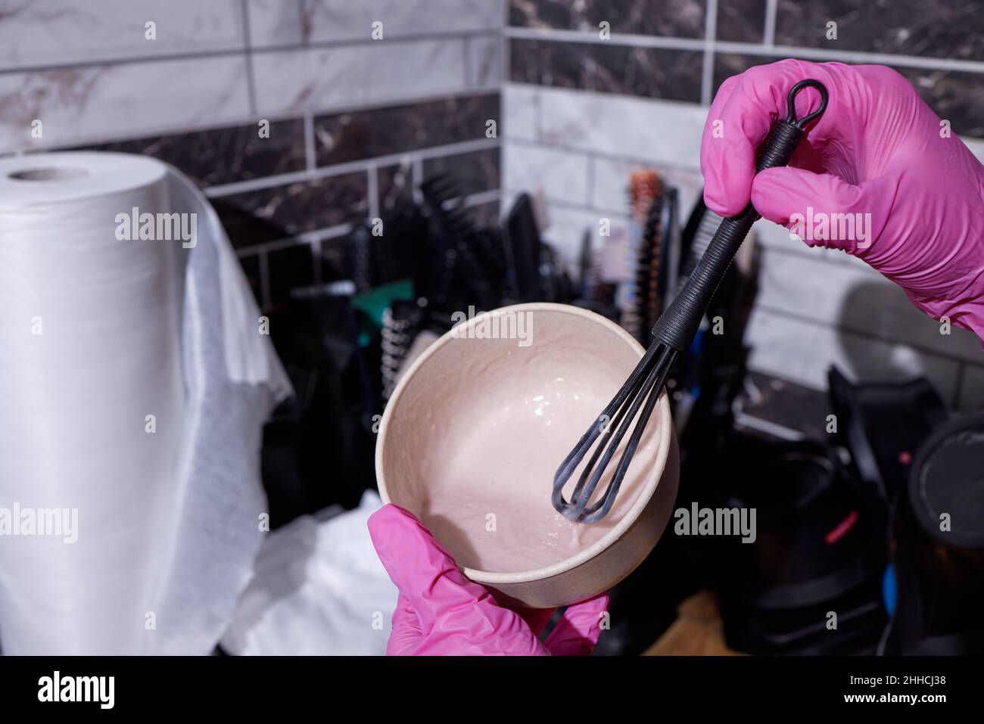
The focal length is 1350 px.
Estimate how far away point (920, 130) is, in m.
0.595
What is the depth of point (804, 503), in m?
0.851
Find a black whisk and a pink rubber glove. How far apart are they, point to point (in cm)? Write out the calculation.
Black whisk: pixel (669, 343), depth ~ 53.5 cm
Pink rubber glove: pixel (463, 603), depth ~ 56.3 cm
Difference in the image plane ~ 13.6 cm
Depth difference = 56.3 - 53.5 = 2.8 cm
Total distance = sqrt(difference in the image plane**2 + depth difference**2) = sqrt(13.6**2 + 2.8**2) = 13.9 cm
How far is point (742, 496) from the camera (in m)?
0.876
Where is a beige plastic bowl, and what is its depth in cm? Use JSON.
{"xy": [485, 395], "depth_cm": 62.6}
